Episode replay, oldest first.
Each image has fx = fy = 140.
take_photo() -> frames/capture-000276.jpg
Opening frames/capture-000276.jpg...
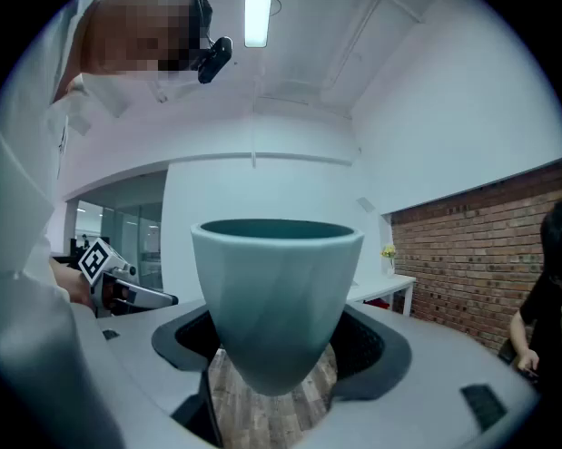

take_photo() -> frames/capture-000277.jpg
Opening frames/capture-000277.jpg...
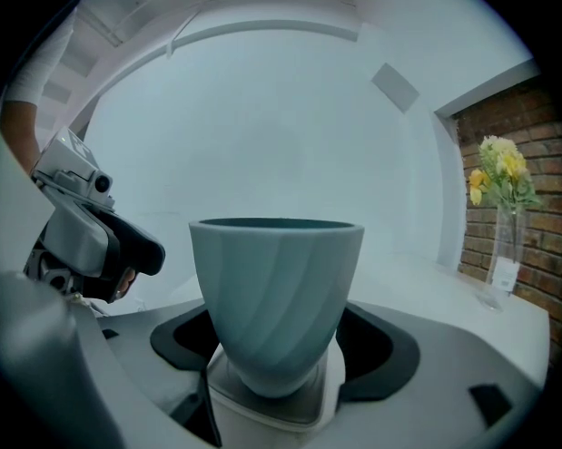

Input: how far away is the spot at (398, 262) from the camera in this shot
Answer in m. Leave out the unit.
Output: 0.39
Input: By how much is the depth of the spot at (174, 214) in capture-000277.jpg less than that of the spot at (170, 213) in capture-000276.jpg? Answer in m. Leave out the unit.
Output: 0.76
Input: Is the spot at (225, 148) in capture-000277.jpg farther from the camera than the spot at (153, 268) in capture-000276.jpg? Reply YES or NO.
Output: NO
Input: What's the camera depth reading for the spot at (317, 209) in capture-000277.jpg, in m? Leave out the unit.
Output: 0.47
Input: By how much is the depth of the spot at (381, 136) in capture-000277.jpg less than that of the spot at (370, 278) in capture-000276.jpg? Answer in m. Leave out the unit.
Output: 0.66
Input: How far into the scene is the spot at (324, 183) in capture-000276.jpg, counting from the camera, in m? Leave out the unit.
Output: 1.53
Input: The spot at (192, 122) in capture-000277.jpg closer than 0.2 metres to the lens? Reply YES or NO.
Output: NO
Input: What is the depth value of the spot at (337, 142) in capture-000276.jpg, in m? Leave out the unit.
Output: 1.59
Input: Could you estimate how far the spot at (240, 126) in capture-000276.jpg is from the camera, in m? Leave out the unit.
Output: 1.45
